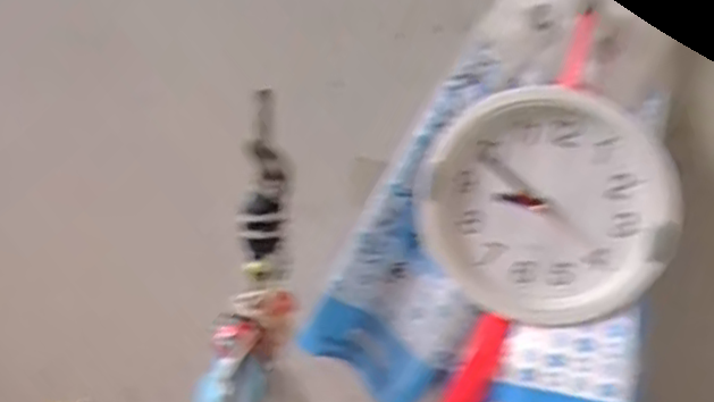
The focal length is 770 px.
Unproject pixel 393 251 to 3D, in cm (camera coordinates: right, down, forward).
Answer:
(2.7, 3.7, 56.7)

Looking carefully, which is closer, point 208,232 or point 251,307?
point 251,307

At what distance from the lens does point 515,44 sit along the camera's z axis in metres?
0.54

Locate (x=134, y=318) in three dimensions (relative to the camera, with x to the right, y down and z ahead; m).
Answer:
(-0.255, 0.135, 0.888)

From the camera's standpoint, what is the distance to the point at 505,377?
1.751 feet

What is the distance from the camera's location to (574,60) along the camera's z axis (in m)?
0.51

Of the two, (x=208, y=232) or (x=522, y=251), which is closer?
(x=522, y=251)

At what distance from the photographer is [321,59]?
614mm

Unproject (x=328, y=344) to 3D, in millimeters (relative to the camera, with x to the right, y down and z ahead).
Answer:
(-21, 108, 584)

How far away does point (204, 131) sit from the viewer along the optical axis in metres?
0.80

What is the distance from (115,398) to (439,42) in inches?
23.63

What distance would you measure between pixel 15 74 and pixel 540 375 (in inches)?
14.94

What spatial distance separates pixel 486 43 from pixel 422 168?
100 millimetres

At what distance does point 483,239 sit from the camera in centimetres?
53.0

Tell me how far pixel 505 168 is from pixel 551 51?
0.313ft

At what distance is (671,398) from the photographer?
0.59 m

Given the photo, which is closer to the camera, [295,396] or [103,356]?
[295,396]

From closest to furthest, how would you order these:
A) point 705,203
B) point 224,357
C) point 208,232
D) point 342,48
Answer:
1. point 224,357
2. point 705,203
3. point 342,48
4. point 208,232

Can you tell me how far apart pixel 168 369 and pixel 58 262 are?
0.33 meters

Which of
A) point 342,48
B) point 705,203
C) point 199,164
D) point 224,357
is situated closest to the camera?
point 224,357

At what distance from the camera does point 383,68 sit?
66.4 cm

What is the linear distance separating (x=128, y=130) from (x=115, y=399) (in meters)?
0.45

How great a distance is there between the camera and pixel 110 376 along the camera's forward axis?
0.93 metres
